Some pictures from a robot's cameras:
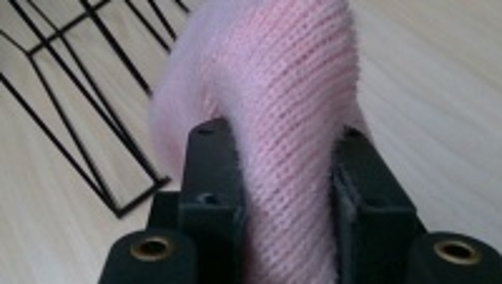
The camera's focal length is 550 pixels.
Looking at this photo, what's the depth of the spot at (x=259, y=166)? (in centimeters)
That's 8.2 centimetres.
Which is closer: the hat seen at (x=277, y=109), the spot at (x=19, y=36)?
The hat seen at (x=277, y=109), I think.
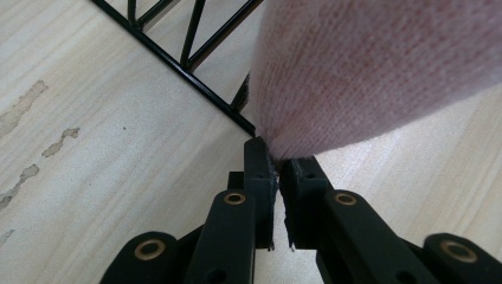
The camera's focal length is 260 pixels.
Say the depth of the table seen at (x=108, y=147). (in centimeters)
Roughly 12.0 centimetres from the viewpoint.
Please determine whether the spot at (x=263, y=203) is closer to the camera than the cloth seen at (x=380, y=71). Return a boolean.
false
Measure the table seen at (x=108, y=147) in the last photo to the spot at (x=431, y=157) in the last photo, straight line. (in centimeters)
Approximately 16.9 centimetres.
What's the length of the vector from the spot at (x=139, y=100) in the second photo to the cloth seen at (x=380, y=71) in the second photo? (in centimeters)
Somewhere around 11.1 centimetres.
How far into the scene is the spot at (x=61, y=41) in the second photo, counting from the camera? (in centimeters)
12.5 centimetres, roughly.
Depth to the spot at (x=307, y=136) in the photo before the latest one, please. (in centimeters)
Depth: 8.3 centimetres.
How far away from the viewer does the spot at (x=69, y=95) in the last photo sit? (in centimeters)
I'd estimate 12.1 centimetres.
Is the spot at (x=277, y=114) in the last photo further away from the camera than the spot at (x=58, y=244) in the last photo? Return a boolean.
false
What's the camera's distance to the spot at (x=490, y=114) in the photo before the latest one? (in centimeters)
About 33.0 centimetres from the camera.
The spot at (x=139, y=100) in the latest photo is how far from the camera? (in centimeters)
It's about 12.5 centimetres away.
